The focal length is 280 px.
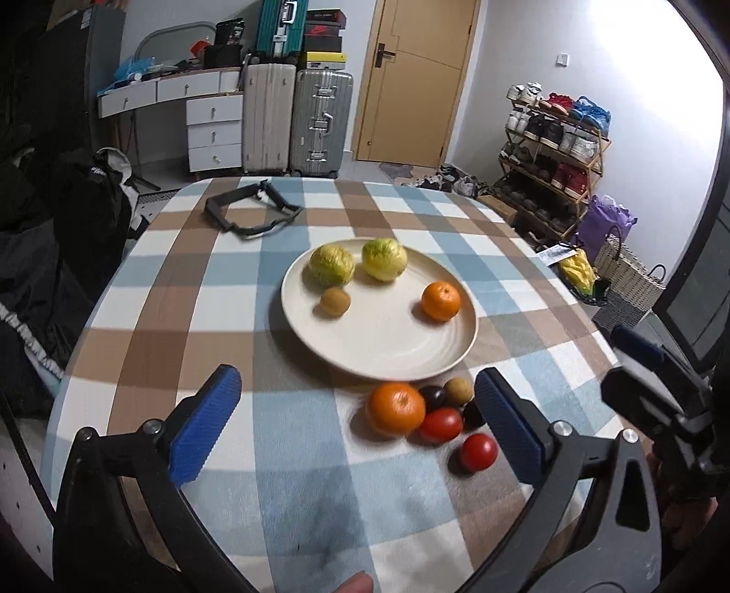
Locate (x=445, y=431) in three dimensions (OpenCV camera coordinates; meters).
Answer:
(0.063, 0.104, 0.176)

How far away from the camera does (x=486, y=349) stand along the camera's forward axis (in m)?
0.274

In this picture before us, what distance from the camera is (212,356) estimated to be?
21.7cm

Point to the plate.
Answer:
(393, 351)

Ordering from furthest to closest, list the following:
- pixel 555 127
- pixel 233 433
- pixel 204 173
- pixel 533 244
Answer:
pixel 204 173, pixel 533 244, pixel 555 127, pixel 233 433

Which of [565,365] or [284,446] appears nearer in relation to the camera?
[284,446]

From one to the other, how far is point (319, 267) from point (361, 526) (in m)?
0.231

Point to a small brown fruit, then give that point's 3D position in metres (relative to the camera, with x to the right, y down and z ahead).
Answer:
(336, 302), at (-0.020, 0.015, 0.258)

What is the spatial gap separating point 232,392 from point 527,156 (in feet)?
6.322

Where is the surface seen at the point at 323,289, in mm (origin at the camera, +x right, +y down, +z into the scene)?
(-35, 4, 296)

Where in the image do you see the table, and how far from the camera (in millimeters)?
[292,479], 154 millimeters

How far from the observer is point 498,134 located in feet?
5.993

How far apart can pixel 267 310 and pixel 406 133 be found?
243.4 centimetres

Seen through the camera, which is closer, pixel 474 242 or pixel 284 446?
pixel 284 446

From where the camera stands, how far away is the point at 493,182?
6.610 feet

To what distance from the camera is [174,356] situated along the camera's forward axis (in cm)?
20.7

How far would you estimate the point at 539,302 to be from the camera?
14.01 inches

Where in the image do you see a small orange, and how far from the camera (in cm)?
(440, 301), 27.4 cm

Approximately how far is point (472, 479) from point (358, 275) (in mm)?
244

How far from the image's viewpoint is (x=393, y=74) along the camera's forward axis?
179.0 centimetres

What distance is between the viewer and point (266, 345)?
0.237 m
